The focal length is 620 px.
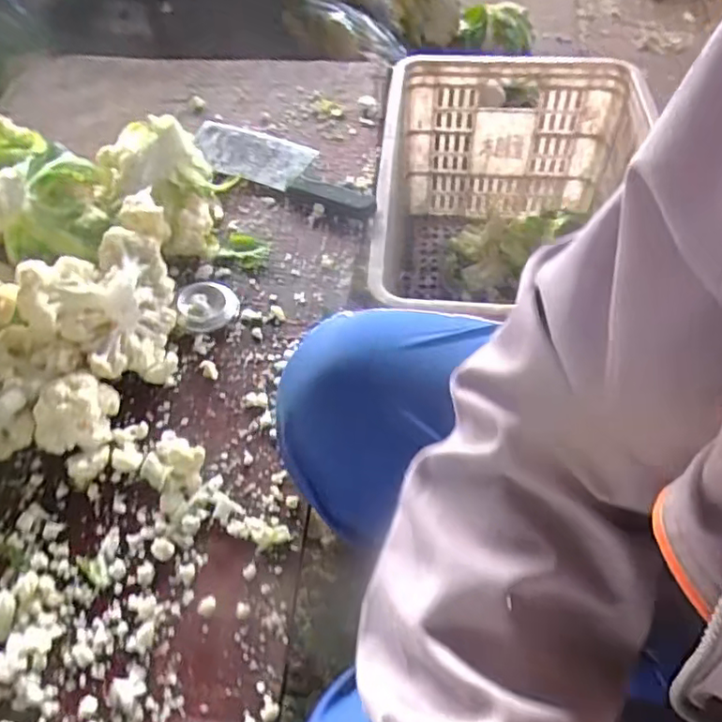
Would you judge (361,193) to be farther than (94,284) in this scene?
Yes

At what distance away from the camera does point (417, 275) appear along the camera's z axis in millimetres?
1099

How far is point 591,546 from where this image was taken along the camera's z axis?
0.900 feet

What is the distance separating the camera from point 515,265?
1.006 m

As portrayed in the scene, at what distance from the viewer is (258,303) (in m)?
0.644

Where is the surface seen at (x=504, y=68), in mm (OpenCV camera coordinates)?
(235, -477, 1008)

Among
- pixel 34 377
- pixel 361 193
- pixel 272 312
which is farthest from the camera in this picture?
pixel 361 193

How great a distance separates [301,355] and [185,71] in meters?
0.742

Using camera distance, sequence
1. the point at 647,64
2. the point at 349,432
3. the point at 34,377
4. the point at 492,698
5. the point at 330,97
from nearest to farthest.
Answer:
the point at 492,698 → the point at 349,432 → the point at 34,377 → the point at 330,97 → the point at 647,64

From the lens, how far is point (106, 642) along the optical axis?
43.7cm

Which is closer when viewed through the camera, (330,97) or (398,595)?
(398,595)

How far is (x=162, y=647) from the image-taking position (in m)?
0.436

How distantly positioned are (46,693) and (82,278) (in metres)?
0.330

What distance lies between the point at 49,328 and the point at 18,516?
0.160 meters

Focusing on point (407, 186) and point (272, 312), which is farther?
point (407, 186)

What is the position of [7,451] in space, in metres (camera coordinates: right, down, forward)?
(-0.297, 0.076, 0.519)

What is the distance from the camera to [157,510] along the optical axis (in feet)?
1.629

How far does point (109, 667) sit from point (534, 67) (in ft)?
3.255

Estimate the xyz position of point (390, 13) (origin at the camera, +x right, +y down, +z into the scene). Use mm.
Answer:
(78, -918, 1632)

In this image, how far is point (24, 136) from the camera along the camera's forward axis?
2.248ft

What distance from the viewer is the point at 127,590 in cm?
45.7

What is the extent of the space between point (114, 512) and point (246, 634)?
150 millimetres

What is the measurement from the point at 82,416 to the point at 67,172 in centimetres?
25.7
